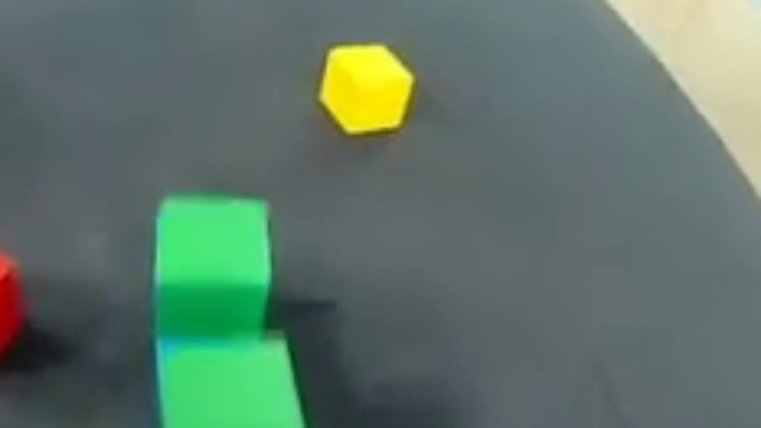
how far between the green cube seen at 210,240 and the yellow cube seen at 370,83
153 mm
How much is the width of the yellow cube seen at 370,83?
44 mm
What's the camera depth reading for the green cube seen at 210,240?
185 mm
